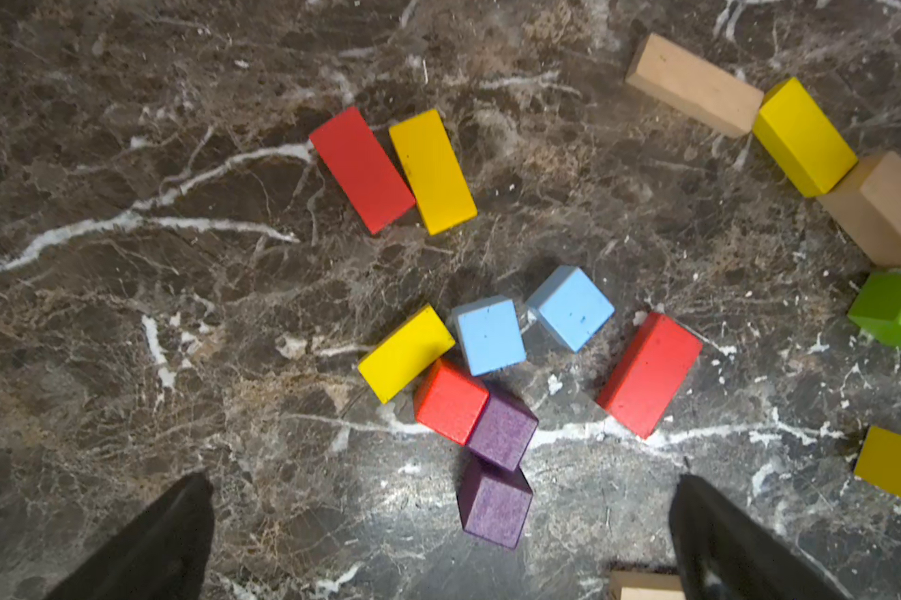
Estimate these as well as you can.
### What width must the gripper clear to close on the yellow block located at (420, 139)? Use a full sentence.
To grasp the yellow block located at (420, 139), the gripper must open about 2.8 centimeters.

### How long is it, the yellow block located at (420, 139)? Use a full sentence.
Based on the photo, the length of the yellow block located at (420, 139) is estimated at 5.9 centimeters.

